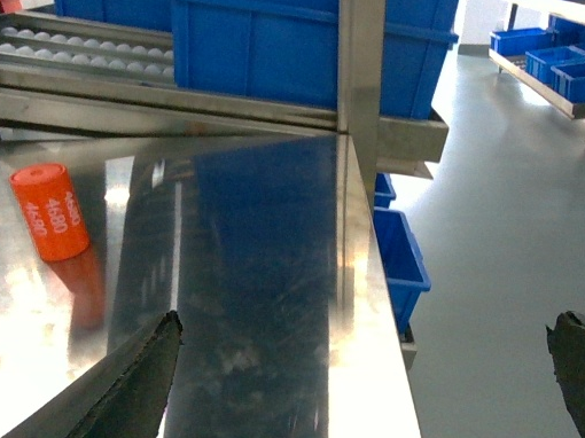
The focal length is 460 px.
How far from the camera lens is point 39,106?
0.74m

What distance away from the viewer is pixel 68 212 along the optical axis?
1.441ft

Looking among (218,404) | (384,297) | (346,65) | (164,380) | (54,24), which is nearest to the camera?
(164,380)

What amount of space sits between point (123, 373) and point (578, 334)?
0.09m

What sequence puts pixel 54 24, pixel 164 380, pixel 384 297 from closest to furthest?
pixel 164 380
pixel 384 297
pixel 54 24

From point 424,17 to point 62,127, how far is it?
61.9cm

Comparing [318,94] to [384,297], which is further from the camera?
[318,94]

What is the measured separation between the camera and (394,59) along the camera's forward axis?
754 millimetres

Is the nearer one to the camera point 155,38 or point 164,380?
point 164,380

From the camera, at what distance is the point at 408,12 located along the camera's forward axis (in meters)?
0.72

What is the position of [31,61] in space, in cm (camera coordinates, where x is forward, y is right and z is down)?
(93.1, -51.3, -31.2)

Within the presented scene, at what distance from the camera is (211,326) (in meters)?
0.37

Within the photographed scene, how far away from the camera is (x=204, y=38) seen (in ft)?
2.52

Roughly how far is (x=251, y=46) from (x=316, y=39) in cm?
10.8

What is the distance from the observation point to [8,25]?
3.644 ft

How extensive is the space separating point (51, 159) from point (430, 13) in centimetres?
62.0

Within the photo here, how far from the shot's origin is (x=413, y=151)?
2.641 feet

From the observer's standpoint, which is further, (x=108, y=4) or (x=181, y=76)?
(x=108, y=4)

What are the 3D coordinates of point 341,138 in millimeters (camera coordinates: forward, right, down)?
(721, 78, -128)

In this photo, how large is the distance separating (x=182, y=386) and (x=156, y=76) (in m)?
0.78

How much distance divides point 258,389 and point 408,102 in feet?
2.04

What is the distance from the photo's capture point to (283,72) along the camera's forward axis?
0.79 metres

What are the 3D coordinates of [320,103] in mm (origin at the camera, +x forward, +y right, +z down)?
(805, 51, -204)
